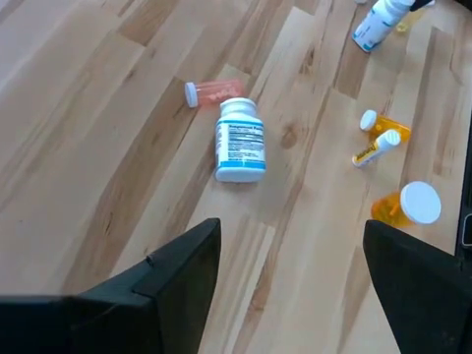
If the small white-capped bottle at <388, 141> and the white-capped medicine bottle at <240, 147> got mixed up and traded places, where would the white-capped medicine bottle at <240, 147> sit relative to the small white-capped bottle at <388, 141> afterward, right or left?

right

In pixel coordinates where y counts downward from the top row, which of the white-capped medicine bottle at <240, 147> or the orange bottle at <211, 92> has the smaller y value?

the orange bottle

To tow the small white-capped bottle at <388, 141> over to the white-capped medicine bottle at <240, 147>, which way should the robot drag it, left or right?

left

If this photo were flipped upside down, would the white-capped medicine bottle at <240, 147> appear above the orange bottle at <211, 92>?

yes

